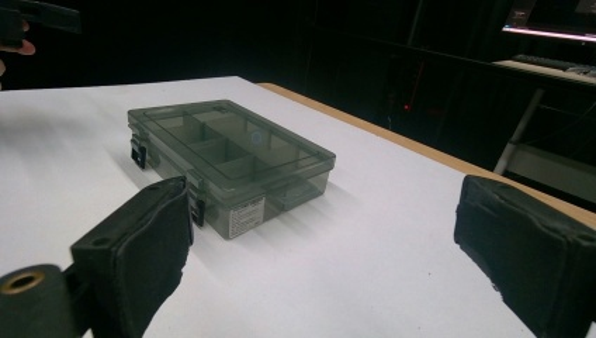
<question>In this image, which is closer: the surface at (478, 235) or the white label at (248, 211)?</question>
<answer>surface at (478, 235)</answer>
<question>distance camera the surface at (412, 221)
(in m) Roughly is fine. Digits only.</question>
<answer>0.30</answer>
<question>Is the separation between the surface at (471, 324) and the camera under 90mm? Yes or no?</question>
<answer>no</answer>
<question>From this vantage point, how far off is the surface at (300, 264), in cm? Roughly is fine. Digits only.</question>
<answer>24</answer>
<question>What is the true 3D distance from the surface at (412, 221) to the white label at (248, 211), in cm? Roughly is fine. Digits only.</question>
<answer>17</answer>
